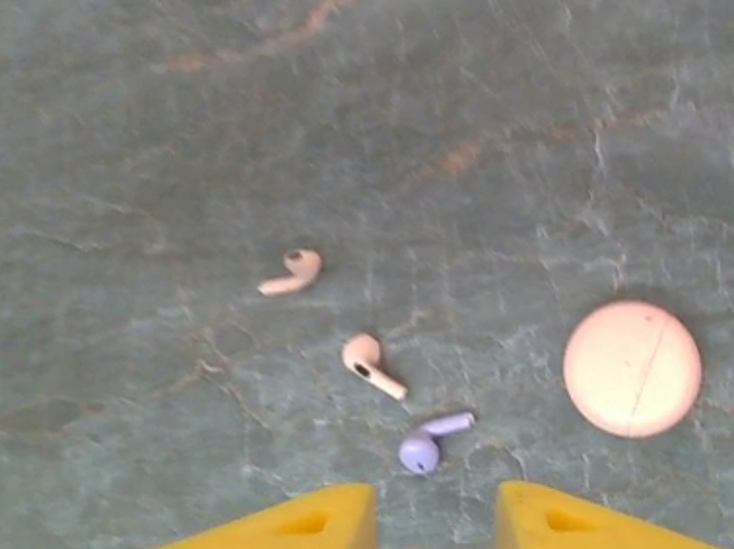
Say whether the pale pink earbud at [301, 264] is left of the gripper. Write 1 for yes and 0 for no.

1

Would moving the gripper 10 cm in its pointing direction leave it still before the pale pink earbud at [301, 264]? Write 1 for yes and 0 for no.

1

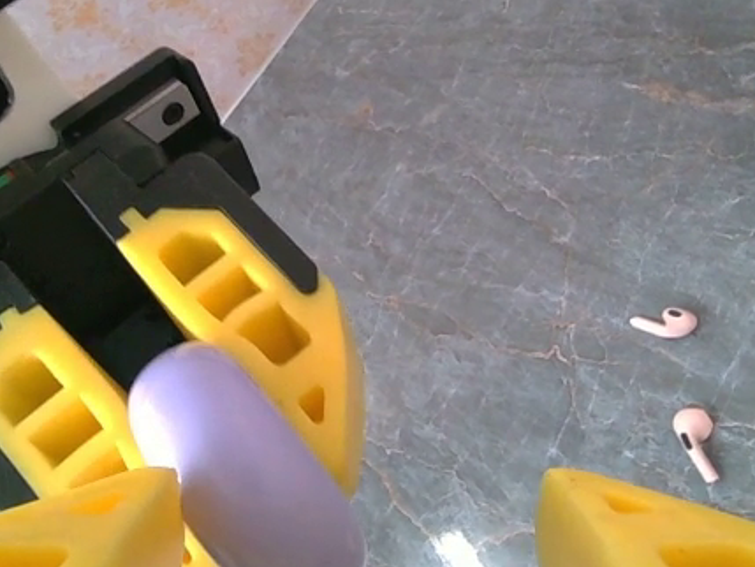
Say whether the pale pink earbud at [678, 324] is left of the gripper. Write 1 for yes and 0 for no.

0

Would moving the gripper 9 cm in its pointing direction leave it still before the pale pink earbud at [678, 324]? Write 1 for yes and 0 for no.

1

